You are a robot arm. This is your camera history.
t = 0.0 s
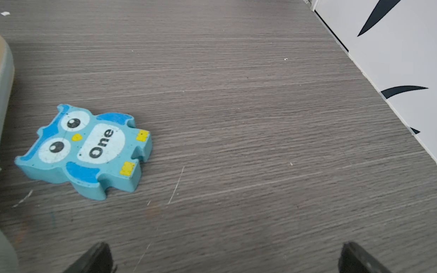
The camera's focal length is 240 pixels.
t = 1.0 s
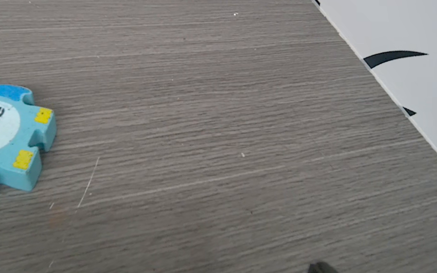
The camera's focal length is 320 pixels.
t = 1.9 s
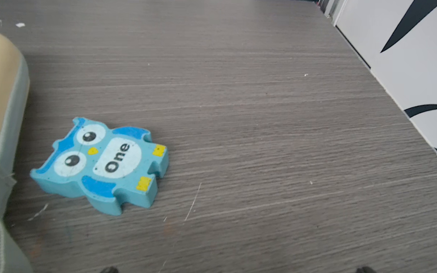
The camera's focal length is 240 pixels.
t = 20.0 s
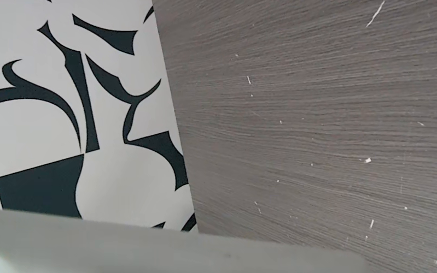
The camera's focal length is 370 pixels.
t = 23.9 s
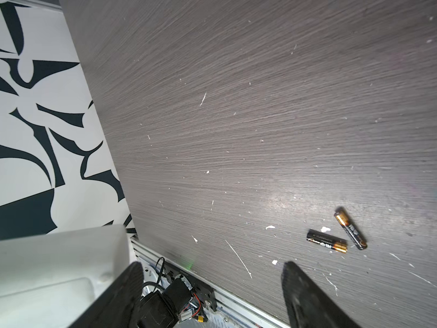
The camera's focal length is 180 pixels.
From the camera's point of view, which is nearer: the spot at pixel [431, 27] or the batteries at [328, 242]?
The spot at pixel [431, 27]
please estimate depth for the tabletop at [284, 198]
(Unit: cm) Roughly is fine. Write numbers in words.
Twenty-six centimetres
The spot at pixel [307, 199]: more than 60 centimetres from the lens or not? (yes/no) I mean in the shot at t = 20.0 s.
No
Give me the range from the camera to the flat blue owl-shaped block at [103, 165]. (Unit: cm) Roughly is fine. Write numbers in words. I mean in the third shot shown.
Sixteen centimetres
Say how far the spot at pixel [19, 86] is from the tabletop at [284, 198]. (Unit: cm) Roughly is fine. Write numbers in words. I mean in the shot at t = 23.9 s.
Sixty-nine centimetres
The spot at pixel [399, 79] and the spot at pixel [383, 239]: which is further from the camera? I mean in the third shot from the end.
The spot at pixel [399, 79]
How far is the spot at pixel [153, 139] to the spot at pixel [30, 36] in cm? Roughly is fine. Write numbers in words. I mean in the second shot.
Eleven centimetres
